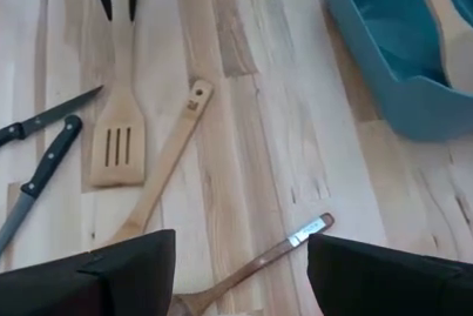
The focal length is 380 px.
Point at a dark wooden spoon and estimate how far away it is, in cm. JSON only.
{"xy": [188, 306], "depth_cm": 36.5}
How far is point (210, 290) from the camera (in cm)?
37.3
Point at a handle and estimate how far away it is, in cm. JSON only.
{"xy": [58, 150], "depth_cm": 43.1}
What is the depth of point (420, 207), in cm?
38.2
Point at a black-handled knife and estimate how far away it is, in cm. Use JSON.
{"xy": [15, 132], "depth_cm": 44.4}
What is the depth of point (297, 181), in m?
0.40
